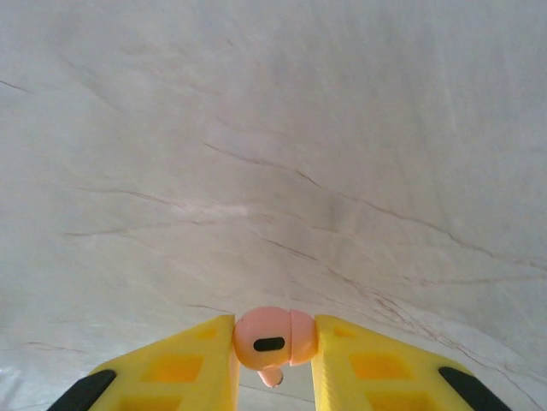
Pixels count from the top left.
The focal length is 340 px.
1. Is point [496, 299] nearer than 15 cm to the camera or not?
Yes.
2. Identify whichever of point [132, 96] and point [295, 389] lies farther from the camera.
point [295, 389]
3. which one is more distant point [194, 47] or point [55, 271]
point [55, 271]
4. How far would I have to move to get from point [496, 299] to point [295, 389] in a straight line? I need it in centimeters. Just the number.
7.7
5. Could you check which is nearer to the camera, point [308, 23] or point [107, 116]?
point [308, 23]
